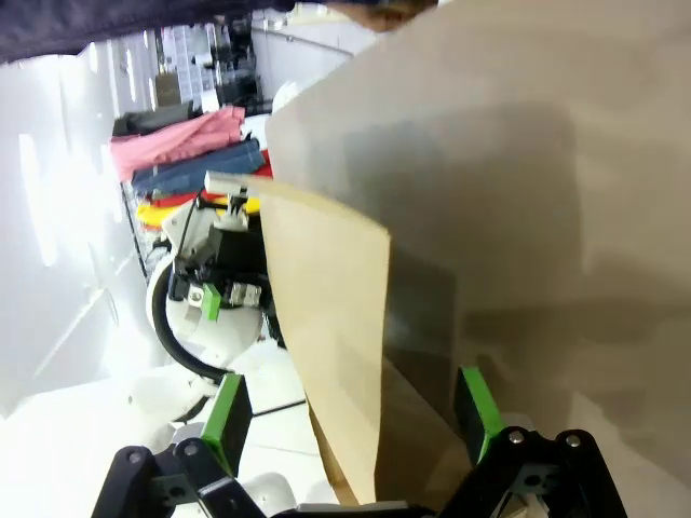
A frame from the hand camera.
estimated 3D distance, the surface at column 127, row 459 to the surface at column 224, row 464 (inches): 1.1
estimated 3D distance, the surface at column 152, row 173 to the surface at column 222, row 139 (inches): 14.6
estimated 3D distance, the surface at column 581, row 380 to the surface at column 316, row 276 (inches): 4.9
camera-to-surface at column 222, row 139 distance (inches): 67.2
front-most of the surface at column 424, row 426, the surface at column 581, row 380: surface at column 581, row 380
the surface at column 152, row 173 distance from viewpoint (inches): 65.0
depth order the surface at column 127, row 459 vs the surface at column 316, row 276 - farther: surface at column 316, row 276
